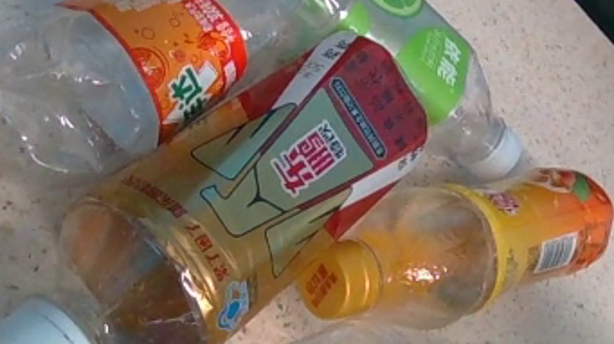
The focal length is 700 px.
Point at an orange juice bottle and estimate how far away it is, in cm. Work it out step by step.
Location: (436, 253)
Opposite edges: (446, 185), (465, 314)
Apparent size = √((465 − 446)² + (314 − 185)²) = 130 px
Real size ≈ 5.8 cm
Depth = focal length × real size / apparent size = 700 × 5.8 / 130 = 31.2 cm
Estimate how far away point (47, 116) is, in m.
0.21
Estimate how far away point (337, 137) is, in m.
0.26
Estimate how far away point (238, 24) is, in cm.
24.7
